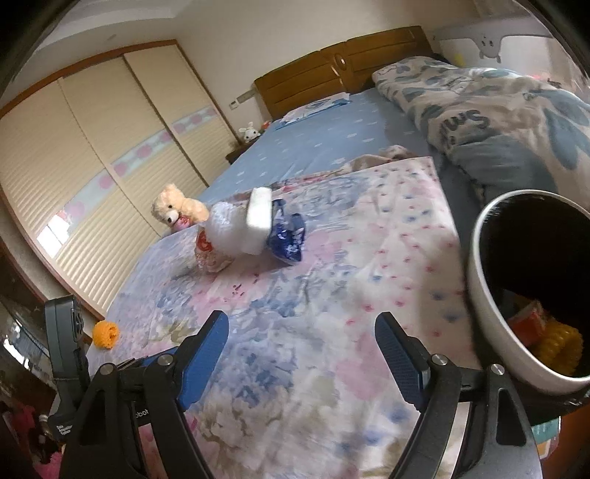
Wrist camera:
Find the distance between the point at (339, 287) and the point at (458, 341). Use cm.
I'd say 12.1 centimetres.
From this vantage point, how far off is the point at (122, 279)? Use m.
The depth is 1.201 metres.
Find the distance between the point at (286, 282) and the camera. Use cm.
Around 25.4 centimetres.
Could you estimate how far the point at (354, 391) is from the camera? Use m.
Roughly 0.136 metres.
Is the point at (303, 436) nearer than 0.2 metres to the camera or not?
yes
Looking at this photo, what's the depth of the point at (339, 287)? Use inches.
That's 8.4 inches.
